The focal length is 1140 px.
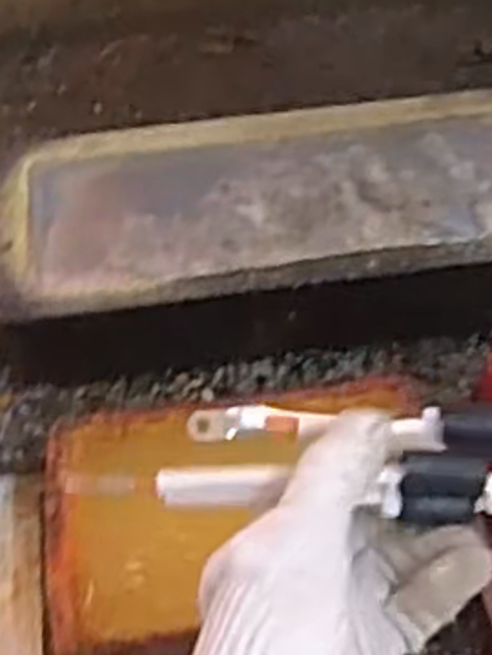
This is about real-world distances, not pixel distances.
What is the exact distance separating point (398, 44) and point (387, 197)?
0.246 m

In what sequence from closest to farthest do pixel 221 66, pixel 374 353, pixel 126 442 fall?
1. pixel 126 442
2. pixel 374 353
3. pixel 221 66

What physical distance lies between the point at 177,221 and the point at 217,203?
1.07 inches

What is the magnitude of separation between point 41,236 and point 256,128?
15.7 centimetres

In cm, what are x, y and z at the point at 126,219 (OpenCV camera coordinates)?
(-7.2, -6.5, 68.8)

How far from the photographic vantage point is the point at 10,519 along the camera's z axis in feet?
2.187

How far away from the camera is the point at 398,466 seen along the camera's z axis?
0.449m

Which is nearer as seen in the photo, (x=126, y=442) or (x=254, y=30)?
(x=126, y=442)

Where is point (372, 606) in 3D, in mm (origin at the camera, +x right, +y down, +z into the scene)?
(51, 111, 462)

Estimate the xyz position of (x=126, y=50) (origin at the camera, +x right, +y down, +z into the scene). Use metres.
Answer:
(-0.096, -0.223, 0.904)

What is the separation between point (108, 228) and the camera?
0.683 meters

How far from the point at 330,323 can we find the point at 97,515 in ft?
0.688

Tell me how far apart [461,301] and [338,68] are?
0.870 ft

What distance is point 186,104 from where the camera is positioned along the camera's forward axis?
85.9cm

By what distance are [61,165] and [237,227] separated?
12.4 cm

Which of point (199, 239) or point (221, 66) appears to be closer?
point (199, 239)

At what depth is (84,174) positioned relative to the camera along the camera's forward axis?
27.96 inches

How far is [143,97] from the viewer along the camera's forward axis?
0.868 metres

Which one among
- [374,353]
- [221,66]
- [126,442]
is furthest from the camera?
[221,66]

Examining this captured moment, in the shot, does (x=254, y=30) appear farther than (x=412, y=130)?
Yes

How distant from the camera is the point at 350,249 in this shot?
25.99 inches

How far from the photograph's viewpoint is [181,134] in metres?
0.735

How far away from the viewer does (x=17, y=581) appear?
2.116 ft
